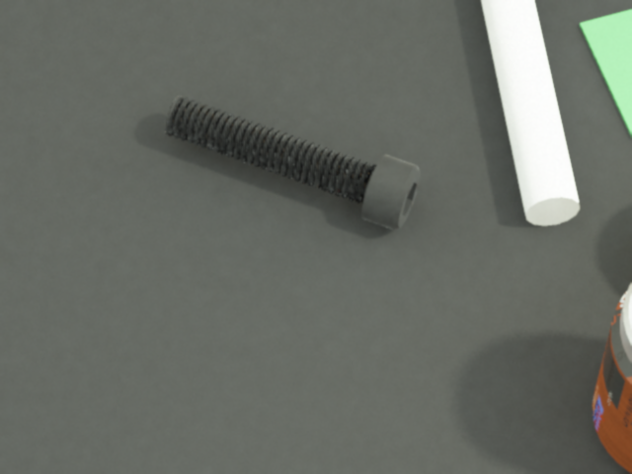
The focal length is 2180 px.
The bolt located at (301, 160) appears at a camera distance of 0.989 m.
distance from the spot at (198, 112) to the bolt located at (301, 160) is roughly 0.054 m
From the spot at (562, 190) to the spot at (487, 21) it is 0.105 m.
